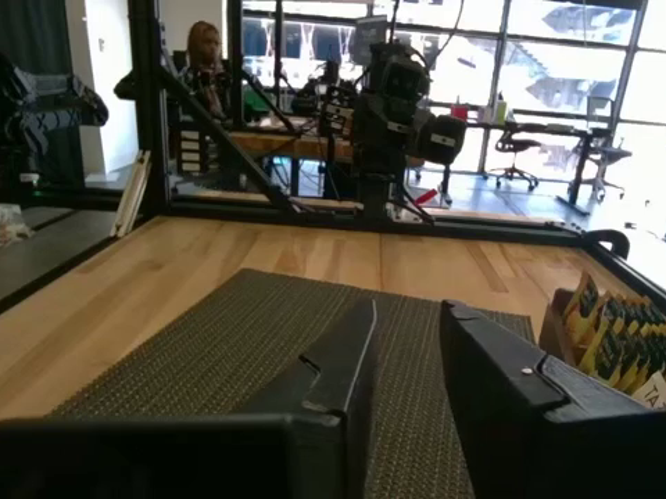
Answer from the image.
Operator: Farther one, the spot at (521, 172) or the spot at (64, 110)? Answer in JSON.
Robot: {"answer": "spot at (521, 172)"}
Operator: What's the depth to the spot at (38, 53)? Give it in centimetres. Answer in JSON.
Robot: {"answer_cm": 314.7}
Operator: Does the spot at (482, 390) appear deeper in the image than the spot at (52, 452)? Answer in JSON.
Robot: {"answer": true}
